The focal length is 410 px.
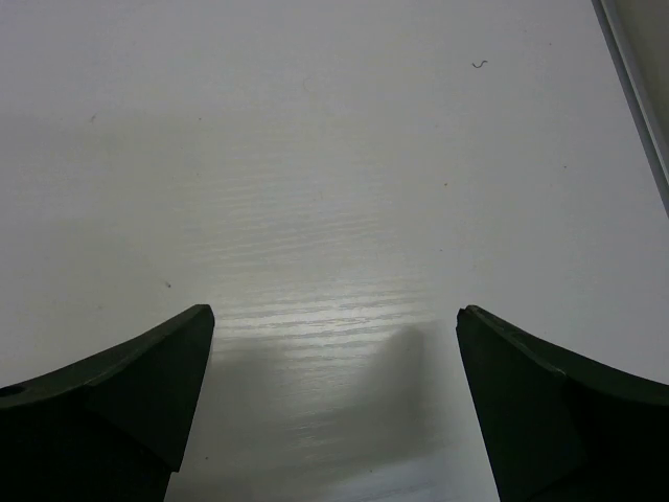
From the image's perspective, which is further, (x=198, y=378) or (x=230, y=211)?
(x=230, y=211)

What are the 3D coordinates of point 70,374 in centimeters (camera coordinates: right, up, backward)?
(-5.7, -2.5, -8.5)

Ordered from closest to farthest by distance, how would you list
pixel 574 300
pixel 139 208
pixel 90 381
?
pixel 90 381, pixel 139 208, pixel 574 300

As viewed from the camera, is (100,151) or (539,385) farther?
(100,151)

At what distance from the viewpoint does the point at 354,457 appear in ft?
0.499

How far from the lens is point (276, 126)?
0.590 ft

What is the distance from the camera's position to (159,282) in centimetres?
15.3

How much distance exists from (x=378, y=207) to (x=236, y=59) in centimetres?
9.3

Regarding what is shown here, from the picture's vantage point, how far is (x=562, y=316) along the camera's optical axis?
0.616 ft

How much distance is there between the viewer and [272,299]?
0.160m

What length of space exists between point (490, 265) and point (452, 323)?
0.034 meters

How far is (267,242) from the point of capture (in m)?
0.166

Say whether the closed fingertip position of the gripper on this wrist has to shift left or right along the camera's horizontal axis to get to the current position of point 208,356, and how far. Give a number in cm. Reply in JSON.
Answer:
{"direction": "left", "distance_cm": 4.6}

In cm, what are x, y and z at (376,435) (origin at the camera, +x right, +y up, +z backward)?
(1.3, -6.8, -15.6)

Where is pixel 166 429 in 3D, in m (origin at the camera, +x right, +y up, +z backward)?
(-0.047, -0.047, -0.110)

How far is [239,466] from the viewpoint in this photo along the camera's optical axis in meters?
0.143

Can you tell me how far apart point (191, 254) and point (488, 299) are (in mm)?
126

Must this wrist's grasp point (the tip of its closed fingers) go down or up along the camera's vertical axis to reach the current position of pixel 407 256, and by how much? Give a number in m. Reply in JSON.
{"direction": "up", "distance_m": 0.021}

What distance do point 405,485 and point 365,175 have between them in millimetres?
127

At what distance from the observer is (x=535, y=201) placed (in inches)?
7.90

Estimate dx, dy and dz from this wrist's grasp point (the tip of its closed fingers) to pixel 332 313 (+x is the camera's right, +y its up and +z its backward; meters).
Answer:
(-0.001, -0.001, -0.016)

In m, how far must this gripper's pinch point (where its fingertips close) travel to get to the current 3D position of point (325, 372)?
0.025

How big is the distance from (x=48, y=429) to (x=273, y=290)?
0.325ft

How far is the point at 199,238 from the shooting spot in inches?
6.30

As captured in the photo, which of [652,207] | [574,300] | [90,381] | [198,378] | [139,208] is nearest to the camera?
[90,381]

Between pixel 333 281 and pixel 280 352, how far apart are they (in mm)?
35

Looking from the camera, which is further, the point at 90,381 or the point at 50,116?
the point at 50,116
